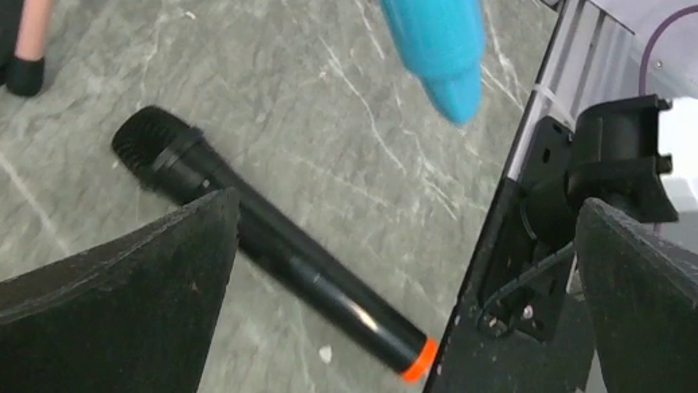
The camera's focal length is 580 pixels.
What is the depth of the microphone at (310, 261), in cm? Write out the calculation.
True size ≈ 24.0 cm
Edges: (125, 124), (434, 353)
Apparent size = sqrt((434 - 125)^2 + (353 - 124)^2) = 385 px
Depth = focal length * true size / apparent size = 580 * 24.0 / 385 = 36.2 cm
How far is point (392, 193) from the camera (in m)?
0.451
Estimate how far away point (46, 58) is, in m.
0.374
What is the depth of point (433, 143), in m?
0.489
